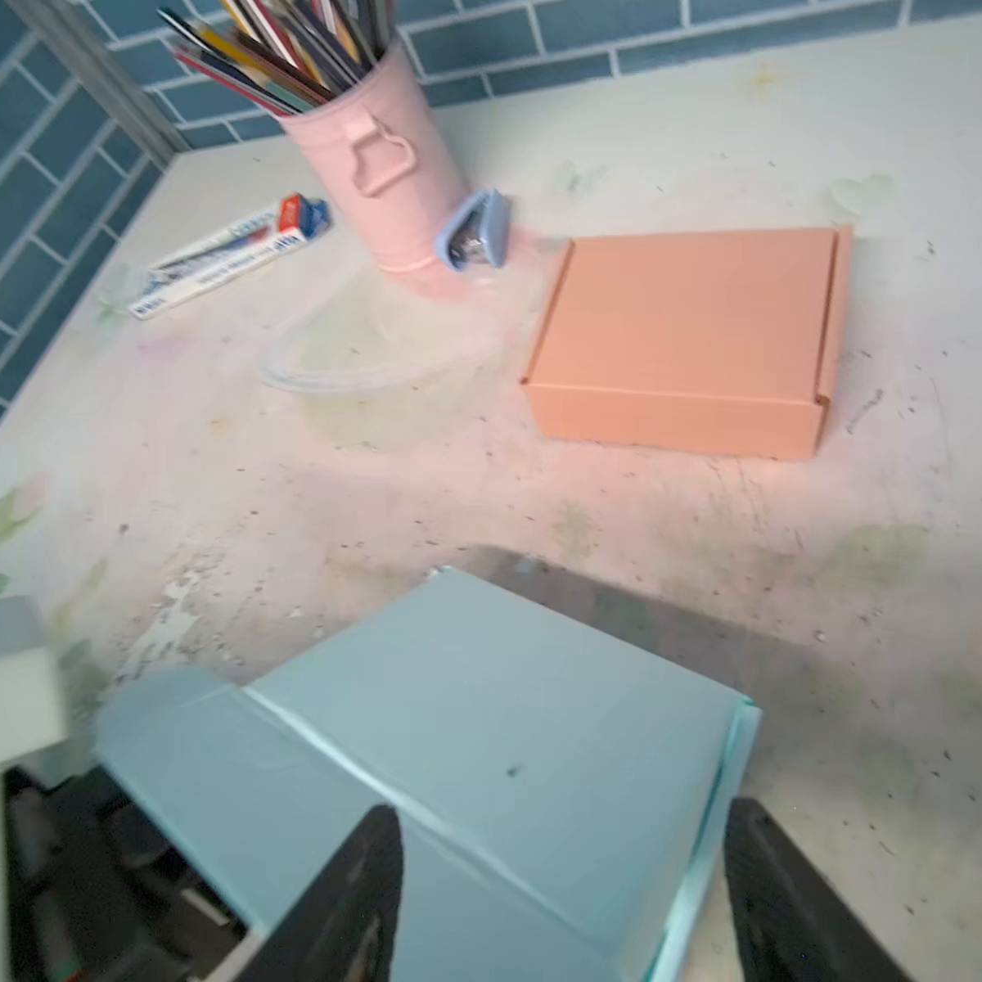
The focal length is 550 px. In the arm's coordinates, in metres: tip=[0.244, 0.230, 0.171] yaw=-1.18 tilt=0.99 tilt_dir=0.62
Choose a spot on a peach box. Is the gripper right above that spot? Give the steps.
Peach box: at (691, 329)
Spot straight below the gripper: (624, 828)
Gap right in the image ≈ 0.036 m
Gap up in the image ≈ 0.207 m
Image right, in the arm's axes = (cos(yaw), sin(yaw)) = (cos(-1.18), sin(-1.18)) = (0.381, -0.925)
Image up, in the arm's axes = (-sin(yaw), cos(yaw)) = (0.925, 0.381)
Move = gap right × image right + gap up × image up = 0.036 × (0.381, -0.925) + 0.207 × (0.925, 0.381) = (0.205, 0.046) m
Goal = tip + move = (0.244, 0.230) + (0.205, 0.046) = (0.449, 0.276) m
Length of the move = √(0.205² + 0.046²) = 0.210 m
Lined up (within 0.02 m)? 0.210 ≥ 0.02, so no
